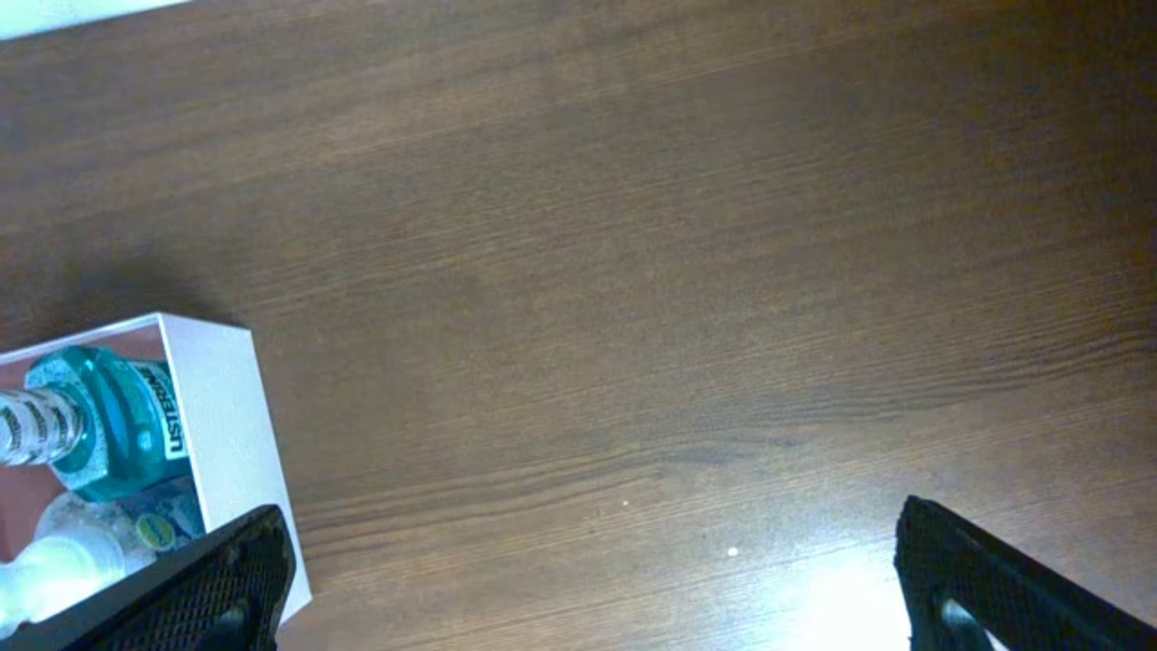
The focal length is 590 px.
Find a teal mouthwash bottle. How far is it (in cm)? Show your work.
Location: (91, 424)
Opposite edges: (95, 349), (95, 501)
Apparent size = 501 − 349 = 152 px
Physical size ≈ 7.5 cm
Distance from the camera = focal length × physical size ÷ apparent size = 590 × 7.5 ÷ 152 = 29.1 cm
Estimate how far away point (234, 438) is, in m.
0.352
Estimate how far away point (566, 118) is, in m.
0.431
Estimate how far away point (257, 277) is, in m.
0.415
